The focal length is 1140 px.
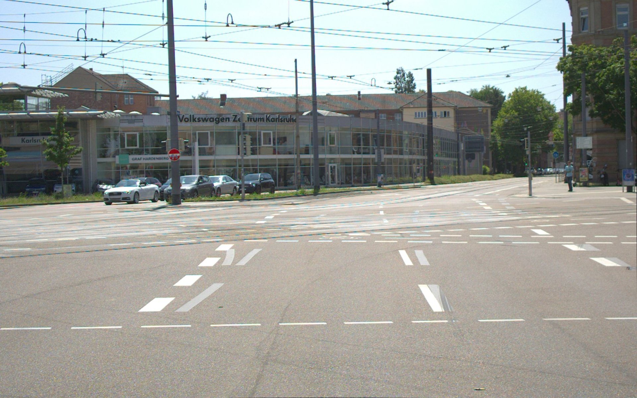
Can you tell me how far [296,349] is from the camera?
10069mm

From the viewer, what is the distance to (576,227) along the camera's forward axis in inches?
1108

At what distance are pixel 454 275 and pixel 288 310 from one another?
4.92 m

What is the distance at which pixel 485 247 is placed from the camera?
22554 mm

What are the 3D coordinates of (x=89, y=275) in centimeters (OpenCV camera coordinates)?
(-345, 121, 1731)

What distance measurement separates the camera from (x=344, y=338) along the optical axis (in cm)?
1082

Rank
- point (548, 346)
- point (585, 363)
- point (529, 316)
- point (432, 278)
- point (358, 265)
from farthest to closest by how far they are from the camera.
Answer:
point (358, 265) > point (432, 278) > point (529, 316) > point (548, 346) > point (585, 363)

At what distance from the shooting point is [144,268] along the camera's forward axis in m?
18.5

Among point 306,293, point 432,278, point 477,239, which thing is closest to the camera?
point 306,293

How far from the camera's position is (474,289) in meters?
15.3

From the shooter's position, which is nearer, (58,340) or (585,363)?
(585,363)

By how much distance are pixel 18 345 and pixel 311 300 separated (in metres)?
4.38

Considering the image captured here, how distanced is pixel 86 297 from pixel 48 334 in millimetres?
3253

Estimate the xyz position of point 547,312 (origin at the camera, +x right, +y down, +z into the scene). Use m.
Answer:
(2.61, 1.32, 12.85)

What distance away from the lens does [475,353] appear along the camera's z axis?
997cm

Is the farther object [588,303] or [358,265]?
[358,265]

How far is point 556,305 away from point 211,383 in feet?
20.2

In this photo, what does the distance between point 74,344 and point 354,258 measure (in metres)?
9.84

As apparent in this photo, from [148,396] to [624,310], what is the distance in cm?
707

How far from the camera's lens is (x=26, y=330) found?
1143cm

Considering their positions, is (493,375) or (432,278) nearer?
(493,375)

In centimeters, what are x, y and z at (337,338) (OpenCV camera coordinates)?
(20, 136, 1091)

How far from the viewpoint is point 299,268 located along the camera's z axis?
59.9ft
